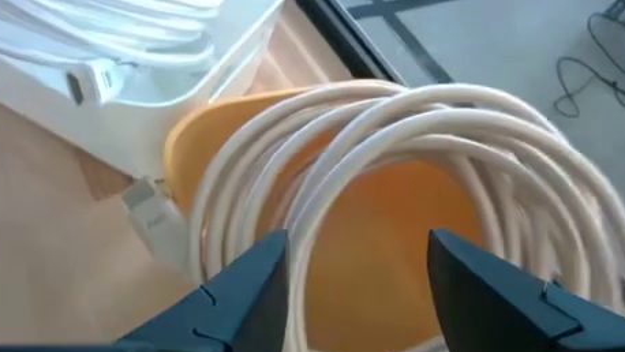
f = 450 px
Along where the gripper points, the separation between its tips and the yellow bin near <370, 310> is 4.5 in.
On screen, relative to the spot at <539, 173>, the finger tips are lower.
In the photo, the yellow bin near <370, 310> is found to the right of the gripper.
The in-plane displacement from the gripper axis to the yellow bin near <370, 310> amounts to 0.6 in right and 4.1 in down.
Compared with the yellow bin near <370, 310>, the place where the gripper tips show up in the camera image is higher.
